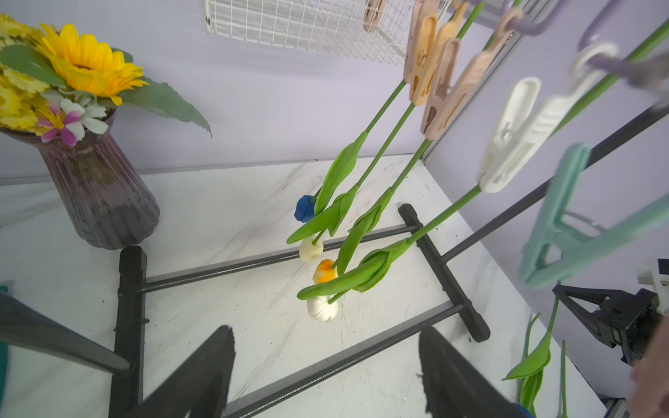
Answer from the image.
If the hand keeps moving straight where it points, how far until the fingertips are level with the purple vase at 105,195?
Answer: ~0.214 meters
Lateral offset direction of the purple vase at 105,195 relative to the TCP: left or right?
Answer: Left
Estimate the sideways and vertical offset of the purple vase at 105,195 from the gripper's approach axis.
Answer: 0.289 meters left and 0.037 meters down
